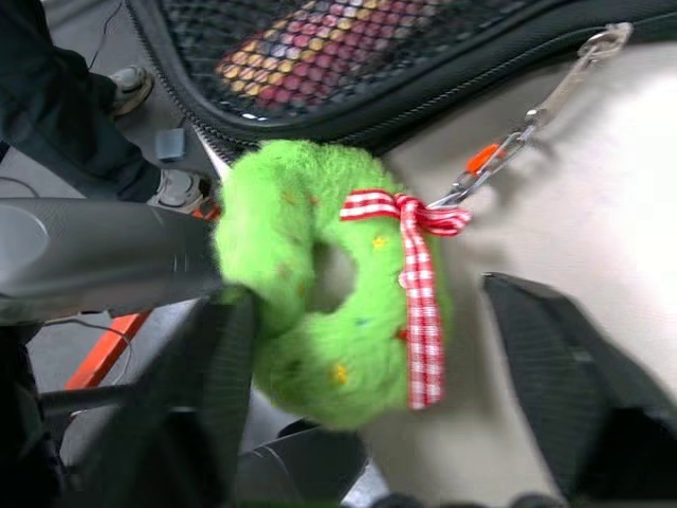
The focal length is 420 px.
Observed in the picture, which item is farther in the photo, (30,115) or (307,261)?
(30,115)

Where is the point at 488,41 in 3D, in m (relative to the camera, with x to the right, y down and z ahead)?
(0.045, -0.061, 0.119)

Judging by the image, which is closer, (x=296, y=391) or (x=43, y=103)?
(x=296, y=391)

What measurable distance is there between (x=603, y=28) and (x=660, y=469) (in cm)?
11.8

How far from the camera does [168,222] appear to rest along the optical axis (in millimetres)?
387

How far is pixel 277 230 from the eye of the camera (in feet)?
0.338

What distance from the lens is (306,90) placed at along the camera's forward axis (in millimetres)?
123

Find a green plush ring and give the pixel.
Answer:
(316, 279)

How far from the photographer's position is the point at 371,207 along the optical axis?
110 mm

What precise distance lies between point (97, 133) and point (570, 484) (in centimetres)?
100.1

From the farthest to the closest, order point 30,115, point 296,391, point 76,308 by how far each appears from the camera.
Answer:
point 30,115 > point 76,308 > point 296,391

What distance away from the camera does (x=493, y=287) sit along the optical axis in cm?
9.5

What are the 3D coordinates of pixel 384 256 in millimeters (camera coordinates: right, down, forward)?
(13, 1, 106)

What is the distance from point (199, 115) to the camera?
0.402ft

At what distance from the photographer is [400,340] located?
0.099m

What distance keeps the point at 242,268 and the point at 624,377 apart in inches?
3.16

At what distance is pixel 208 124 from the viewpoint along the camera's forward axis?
0.123 metres

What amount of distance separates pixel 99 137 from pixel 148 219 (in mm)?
635
